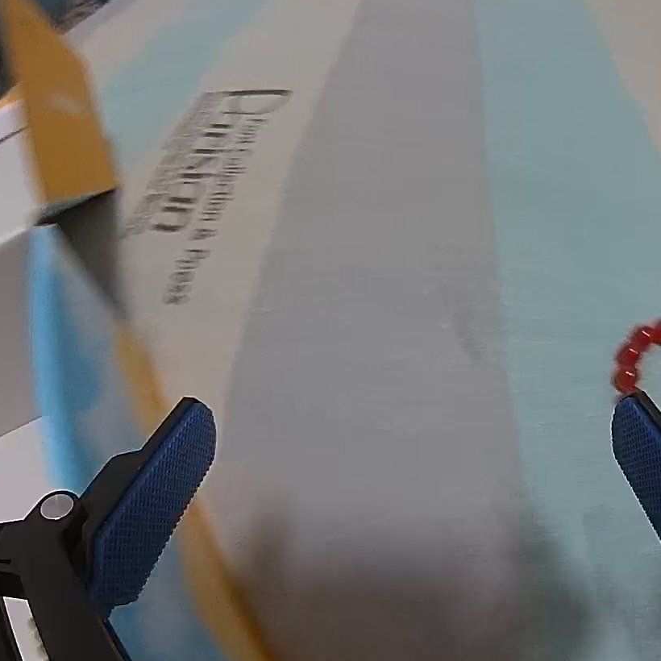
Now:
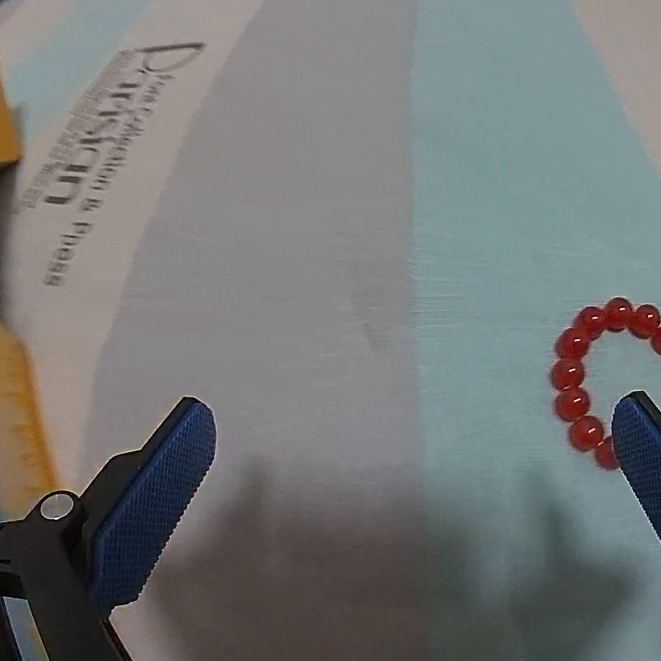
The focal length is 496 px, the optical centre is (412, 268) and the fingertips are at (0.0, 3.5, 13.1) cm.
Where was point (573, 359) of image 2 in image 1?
[629, 366]
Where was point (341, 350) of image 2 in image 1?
[444, 361]
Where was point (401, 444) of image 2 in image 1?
[500, 440]
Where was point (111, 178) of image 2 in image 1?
[220, 211]
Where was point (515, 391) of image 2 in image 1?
[586, 395]
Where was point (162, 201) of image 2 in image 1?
[276, 232]
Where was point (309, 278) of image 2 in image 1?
[413, 302]
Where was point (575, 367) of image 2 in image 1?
[631, 371]
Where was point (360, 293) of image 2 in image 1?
[458, 314]
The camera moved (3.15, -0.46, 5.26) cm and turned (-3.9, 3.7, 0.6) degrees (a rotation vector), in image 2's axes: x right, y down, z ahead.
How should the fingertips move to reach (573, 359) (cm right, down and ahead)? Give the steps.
In image 1: (629, 366)
Lens distortion: too large to triangulate
Depth by eye ≈ 19.4 cm
Right of the camera ≈ 6.6 cm
Down from the camera ≈ 3.8 cm
From the fingertips = (right, down, depth) − fingertips = (6.6, 3.8, 19.4) − (0.0, 3.5, 13.1) = (6.6, 0.3, 6.3) cm
If I closed now, would that point be between the fingertips? no
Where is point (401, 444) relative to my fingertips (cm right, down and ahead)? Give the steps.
In image 1: (500, 440)
Lens distortion: too large to triangulate
Depth by eye ≈ 18.1 cm
Right of the camera ≈ -0.4 cm
Down from the camera ≈ 6.7 cm
From the fingertips = (right, down, depth) − fingertips = (-0.4, 6.7, 18.1) − (0.0, 3.5, 13.1) = (-0.4, 3.2, 5.0) cm
If I closed now, would that point be between the fingertips? no
